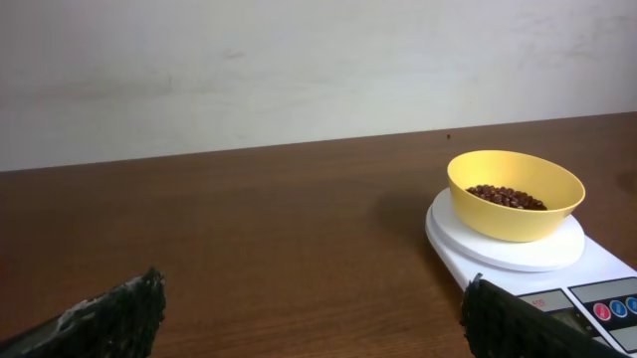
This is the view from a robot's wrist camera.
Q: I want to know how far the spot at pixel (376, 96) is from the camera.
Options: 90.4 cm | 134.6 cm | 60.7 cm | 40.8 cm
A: 60.7 cm
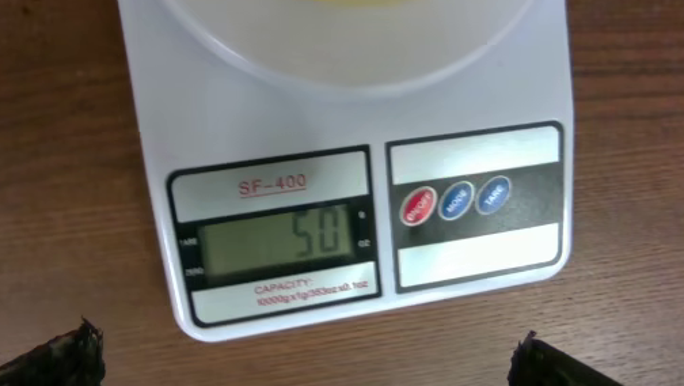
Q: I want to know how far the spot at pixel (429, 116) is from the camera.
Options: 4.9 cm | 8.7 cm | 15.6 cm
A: 15.6 cm
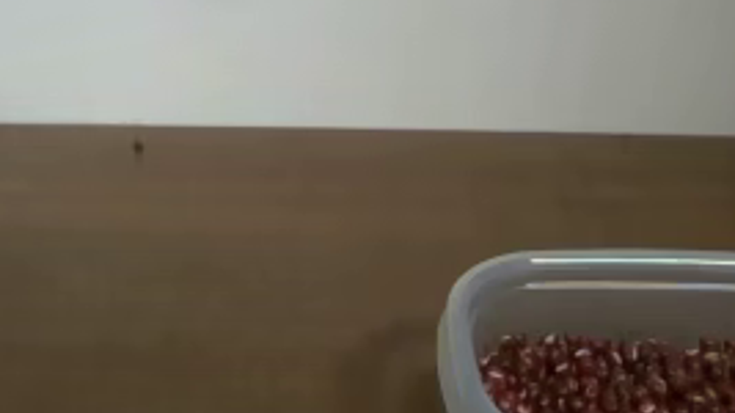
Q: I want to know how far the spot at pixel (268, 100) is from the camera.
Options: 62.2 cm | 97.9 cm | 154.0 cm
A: 62.2 cm
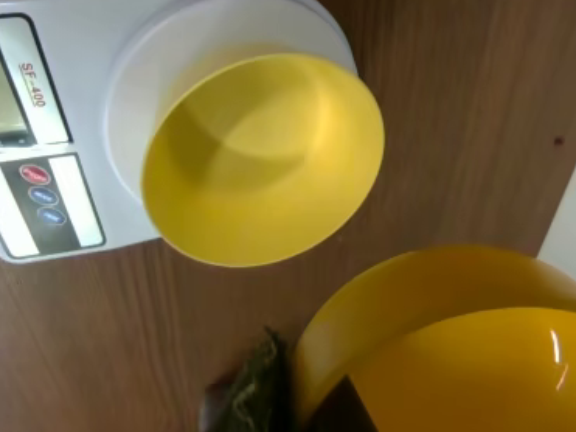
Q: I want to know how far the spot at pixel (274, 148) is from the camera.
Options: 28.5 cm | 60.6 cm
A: 28.5 cm
